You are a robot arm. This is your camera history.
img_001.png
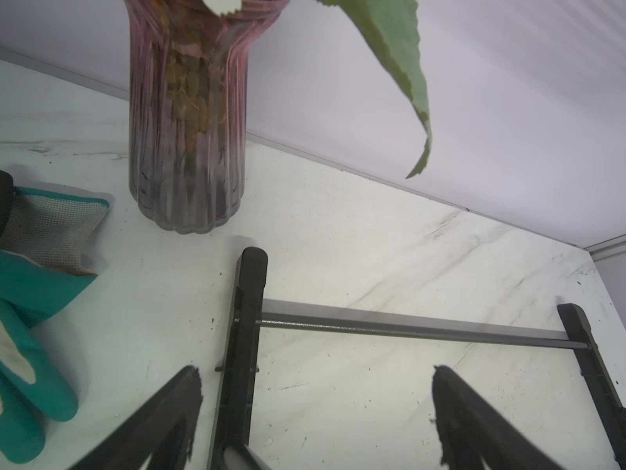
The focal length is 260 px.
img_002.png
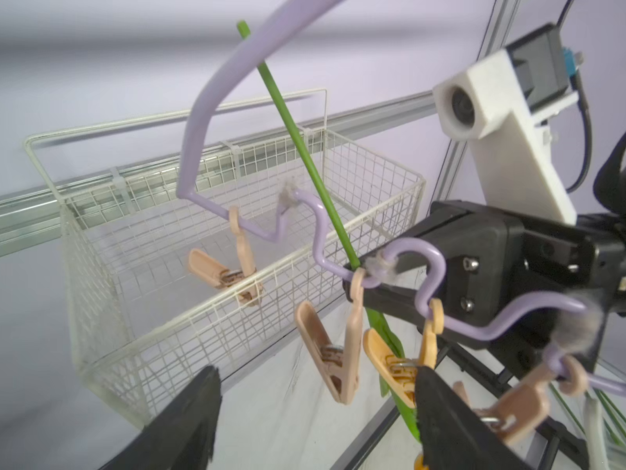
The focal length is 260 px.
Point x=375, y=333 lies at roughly 5.6 inches from the camera.
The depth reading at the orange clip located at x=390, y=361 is 5.5 inches.
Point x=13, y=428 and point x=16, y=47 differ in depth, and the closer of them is point x=16, y=47.
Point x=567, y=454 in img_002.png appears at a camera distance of 15.7 inches.
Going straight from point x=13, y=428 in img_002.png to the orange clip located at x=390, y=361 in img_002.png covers 16.9 inches.
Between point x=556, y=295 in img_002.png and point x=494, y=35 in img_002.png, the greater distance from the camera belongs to point x=494, y=35 in img_002.png.
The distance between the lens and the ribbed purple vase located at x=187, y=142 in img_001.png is 7.2 inches.
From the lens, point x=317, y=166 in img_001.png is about 15.0 inches away.
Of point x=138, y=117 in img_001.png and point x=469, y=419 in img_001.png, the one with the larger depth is point x=138, y=117 in img_001.png.
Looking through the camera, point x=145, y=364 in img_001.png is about 8.6 inches away.
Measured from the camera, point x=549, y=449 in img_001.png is 13.3 inches away.
